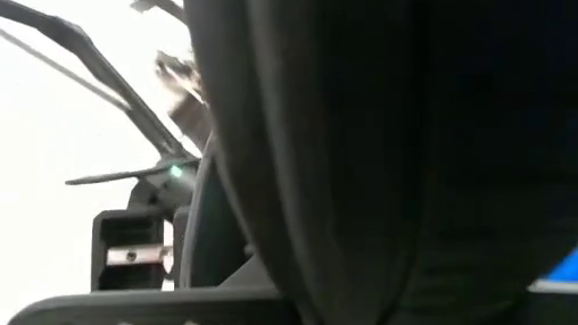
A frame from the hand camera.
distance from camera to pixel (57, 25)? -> ~72.9cm.
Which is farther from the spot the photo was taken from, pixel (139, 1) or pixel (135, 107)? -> Pixel (139, 1).
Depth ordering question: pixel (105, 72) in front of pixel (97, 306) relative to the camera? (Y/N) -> N.
